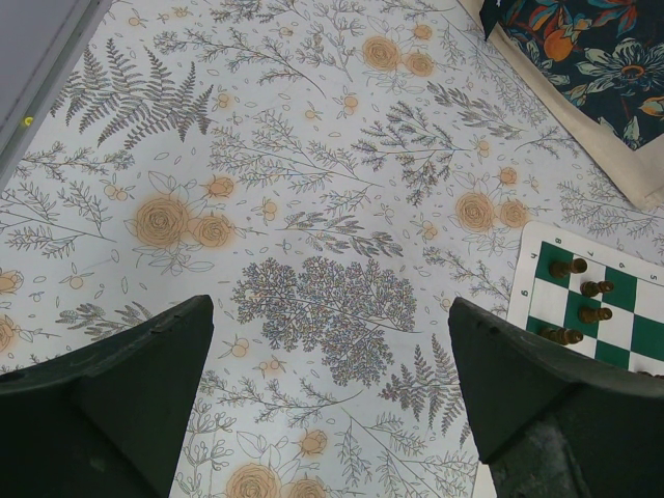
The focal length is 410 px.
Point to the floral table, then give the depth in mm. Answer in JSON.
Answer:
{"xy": [311, 156], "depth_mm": 364}

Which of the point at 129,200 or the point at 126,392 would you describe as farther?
the point at 129,200

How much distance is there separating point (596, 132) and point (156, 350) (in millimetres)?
462

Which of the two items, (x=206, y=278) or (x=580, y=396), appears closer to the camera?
(x=580, y=396)

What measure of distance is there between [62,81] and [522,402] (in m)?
0.408

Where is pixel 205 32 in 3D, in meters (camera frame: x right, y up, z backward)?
(-0.118, 0.204, -0.370)

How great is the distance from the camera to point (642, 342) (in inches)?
15.17

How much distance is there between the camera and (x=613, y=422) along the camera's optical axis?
6.0 cm

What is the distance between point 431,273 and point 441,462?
0.156m

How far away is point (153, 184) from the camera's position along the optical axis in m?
0.333

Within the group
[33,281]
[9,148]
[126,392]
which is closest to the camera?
[126,392]

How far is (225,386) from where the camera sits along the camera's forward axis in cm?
31.1

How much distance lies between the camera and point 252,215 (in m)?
0.343

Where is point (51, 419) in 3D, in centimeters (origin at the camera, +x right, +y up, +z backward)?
(-4.6, -2.7, -6.6)

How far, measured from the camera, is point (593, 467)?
6.7cm

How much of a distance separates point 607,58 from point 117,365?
0.432m

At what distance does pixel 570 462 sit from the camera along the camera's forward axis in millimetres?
72

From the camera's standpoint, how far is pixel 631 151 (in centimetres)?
40.1
